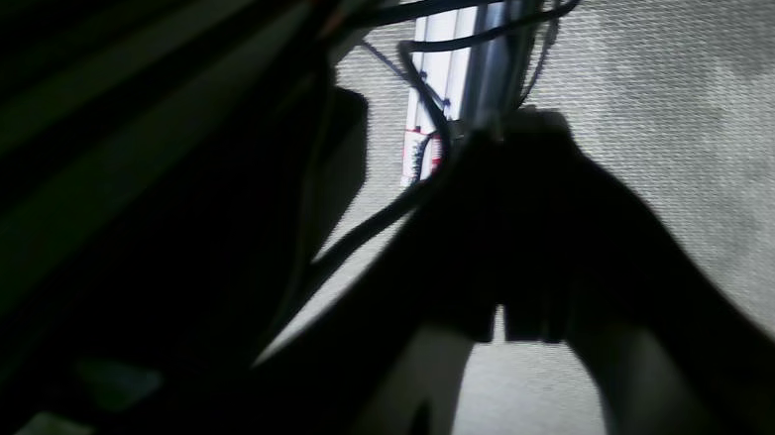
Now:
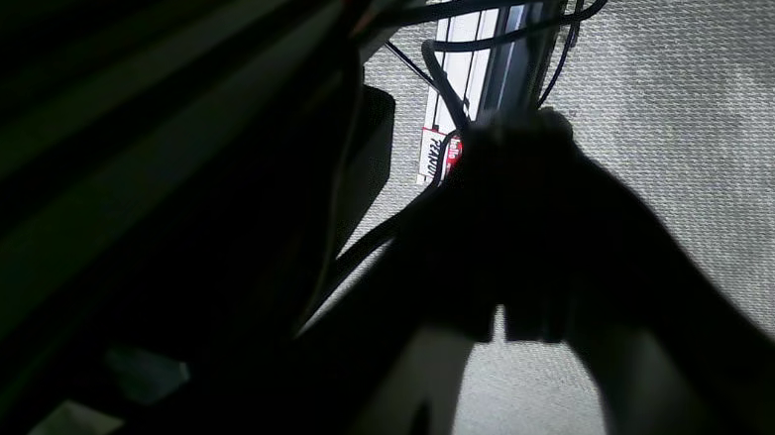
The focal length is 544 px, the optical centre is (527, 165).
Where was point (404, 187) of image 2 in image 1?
[389, 189]
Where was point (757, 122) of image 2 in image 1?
[738, 115]
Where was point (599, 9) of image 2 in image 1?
[576, 5]
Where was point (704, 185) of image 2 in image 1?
[687, 179]
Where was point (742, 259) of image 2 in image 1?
[729, 251]
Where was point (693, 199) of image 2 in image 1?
[677, 193]
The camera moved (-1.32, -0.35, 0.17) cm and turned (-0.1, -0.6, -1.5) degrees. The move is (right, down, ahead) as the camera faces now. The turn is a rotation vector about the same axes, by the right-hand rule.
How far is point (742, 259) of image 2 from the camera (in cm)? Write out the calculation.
Match in image 1: (729, 251)
Lens distortion: small
With the camera's turn undone = (729, 251) rotated by (0.1, 0.6, 1.5) degrees = (733, 256)
Disparity in x = 733 - 742 = -9 px, too small to triangulate
Depth ≈ 78.5 cm
